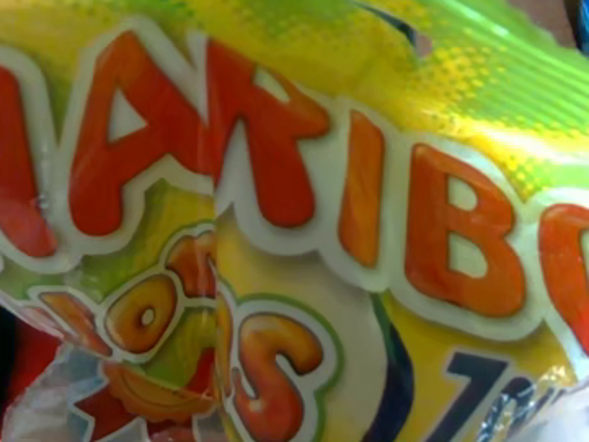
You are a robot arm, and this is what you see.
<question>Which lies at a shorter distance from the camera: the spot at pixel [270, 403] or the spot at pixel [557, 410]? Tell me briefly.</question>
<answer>The closer one is the spot at pixel [270, 403].</answer>
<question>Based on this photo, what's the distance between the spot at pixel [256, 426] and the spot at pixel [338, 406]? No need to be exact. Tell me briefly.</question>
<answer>It comes to 0.01m.</answer>
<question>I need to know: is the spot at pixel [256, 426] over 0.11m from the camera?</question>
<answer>no</answer>
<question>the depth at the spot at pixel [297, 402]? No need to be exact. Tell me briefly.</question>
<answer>It's roughly 0.06m from the lens.</answer>
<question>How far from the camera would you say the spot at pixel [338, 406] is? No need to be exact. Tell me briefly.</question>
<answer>0.06m.</answer>
